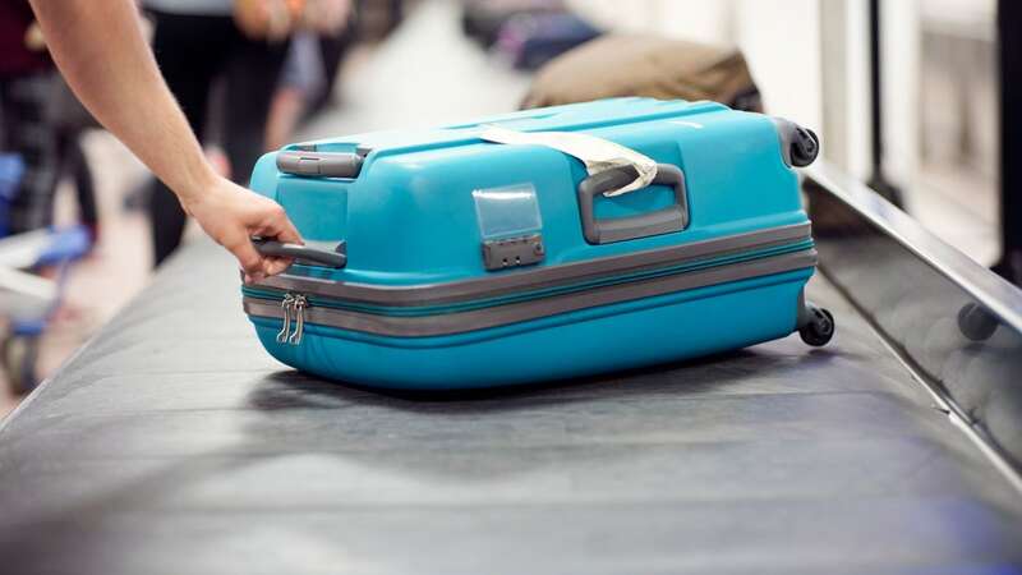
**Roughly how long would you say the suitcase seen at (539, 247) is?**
About 0.63 m

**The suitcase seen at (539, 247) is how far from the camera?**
About 2.46 m

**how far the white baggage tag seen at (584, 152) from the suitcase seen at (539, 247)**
About 0.12 m

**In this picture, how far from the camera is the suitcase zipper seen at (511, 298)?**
About 2.45 m

